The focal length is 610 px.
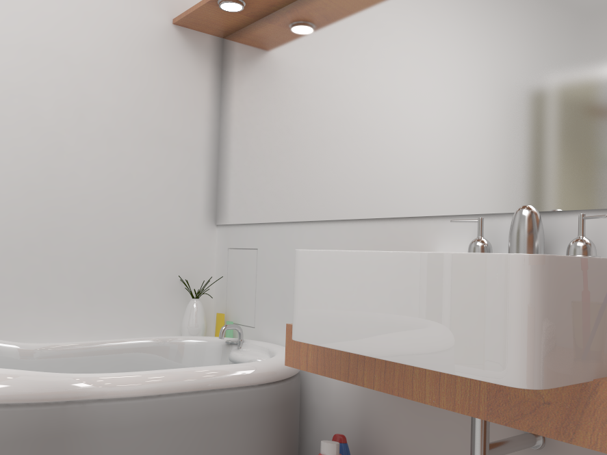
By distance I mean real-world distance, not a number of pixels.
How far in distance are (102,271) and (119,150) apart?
513 mm

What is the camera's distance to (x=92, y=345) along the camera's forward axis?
2211 millimetres

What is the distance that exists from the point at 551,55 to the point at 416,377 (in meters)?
0.88

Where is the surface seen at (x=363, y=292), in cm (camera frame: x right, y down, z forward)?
(13, 14, 127)

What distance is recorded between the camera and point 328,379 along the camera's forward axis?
2.16 m

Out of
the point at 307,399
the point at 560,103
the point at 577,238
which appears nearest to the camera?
the point at 577,238

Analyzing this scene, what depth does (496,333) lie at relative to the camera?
1.02 metres

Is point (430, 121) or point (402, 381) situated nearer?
point (402, 381)

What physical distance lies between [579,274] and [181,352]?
67.6 inches

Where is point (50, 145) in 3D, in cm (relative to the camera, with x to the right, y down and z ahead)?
(-100, -32, 236)

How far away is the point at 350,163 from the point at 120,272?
3.61 ft

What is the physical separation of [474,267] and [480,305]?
66 mm

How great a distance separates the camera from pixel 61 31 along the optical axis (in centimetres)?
240

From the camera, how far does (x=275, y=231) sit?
246cm

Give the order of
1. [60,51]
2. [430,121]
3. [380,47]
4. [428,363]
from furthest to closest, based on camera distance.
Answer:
1. [60,51]
2. [380,47]
3. [430,121]
4. [428,363]

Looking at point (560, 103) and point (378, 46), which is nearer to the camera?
point (560, 103)

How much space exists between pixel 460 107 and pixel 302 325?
814mm

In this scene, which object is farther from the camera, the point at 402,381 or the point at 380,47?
the point at 380,47

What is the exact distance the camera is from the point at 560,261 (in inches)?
40.0

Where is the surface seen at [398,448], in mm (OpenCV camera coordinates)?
(295, 686, 1886)

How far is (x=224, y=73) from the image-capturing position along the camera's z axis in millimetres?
2843

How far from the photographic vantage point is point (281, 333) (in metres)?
2.39

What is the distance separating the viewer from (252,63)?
104 inches
